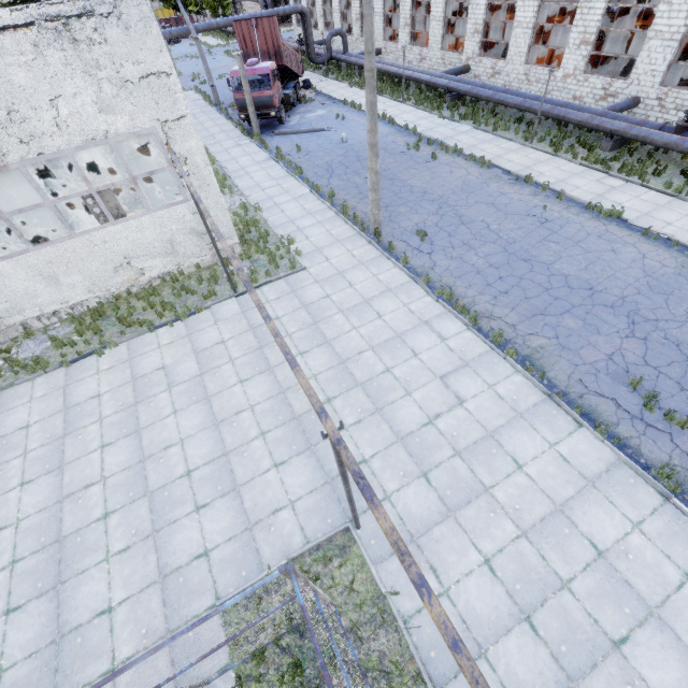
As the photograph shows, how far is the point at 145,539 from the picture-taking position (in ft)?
25.5

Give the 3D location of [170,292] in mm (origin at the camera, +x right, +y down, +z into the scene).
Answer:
(-6932, -2039, 13734)

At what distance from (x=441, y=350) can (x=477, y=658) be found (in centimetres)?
692

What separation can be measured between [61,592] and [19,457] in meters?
4.30

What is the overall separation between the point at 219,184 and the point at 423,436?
60.1 feet

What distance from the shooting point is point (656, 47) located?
58.5 feet

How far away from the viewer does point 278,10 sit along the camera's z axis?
102ft

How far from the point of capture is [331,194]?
17.5 metres

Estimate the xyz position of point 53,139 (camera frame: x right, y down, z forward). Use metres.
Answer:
(-8.49, -5.98, 10.04)

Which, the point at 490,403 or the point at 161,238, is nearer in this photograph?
the point at 490,403

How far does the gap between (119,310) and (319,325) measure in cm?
807

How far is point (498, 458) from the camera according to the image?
26.8 ft

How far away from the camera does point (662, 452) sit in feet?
25.8

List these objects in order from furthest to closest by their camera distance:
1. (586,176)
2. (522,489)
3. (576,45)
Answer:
(576,45) → (586,176) → (522,489)

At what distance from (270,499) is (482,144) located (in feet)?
71.6

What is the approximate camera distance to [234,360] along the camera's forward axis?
36.2ft

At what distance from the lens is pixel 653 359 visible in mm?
9500

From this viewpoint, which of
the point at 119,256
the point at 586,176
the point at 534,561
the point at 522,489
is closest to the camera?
the point at 534,561

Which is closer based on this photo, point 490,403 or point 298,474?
point 298,474

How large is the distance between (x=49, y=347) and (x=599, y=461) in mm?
16706

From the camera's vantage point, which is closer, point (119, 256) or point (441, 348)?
point (441, 348)

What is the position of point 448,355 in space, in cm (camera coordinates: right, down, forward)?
(314, 34, 1030)

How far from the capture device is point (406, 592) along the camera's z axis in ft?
21.8
